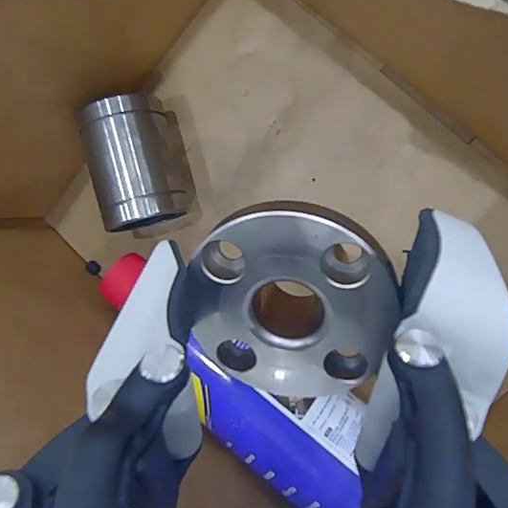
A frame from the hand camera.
Would moving the metal tube at <137, 179> leftward in the camera view bring it horizontally closer to the round metal flange at <302, 270>?
no

If this photo were converted to a disparity image with closer points shown lighter, which would be lighter, the round metal flange at <302, 270> or the metal tube at <137, 179>?
the round metal flange

If the round metal flange at <302, 270> started tipping sideways toward the metal tube at <137, 179>, which side of the round metal flange at <302, 270>, right or left as the camera sees it, would need a brace?
left

